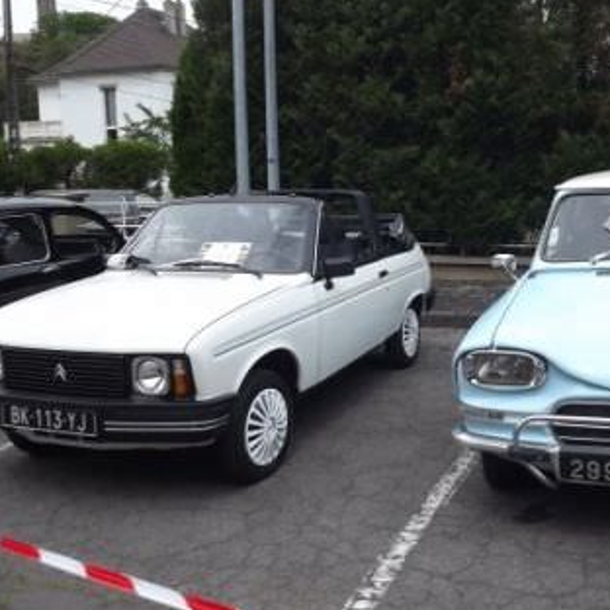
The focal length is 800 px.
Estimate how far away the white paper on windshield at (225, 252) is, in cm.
538.7
